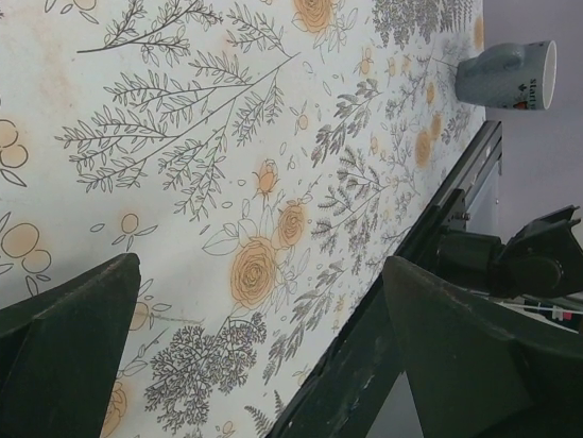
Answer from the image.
For this image, determine the depth of pixel (x=39, y=199). Report lengths in mm. No need to be exact. Say it as you would aloud.

one hundred forty-two millimetres

For this image, determine the depth of pixel (x=78, y=189). Report lengths in mm. No need to be exact. Say it as you would aloud.

one hundred fifty-three millimetres

For this image, determine the depth of pixel (x=417, y=10). Report lengths in mm. No need to be exact. Say it as you would aloud.

three hundred seventy-seven millimetres

For this image, determine the depth of pixel (x=531, y=281). Report lengths in mm. No need to be exact. Say it as you would aloud.

three hundred ninety-eight millimetres

For this image, determine the depth of pixel (x=429, y=293). Report lengths in mm. No need to be exact. Say it as you would aloud.

one hundred twelve millimetres

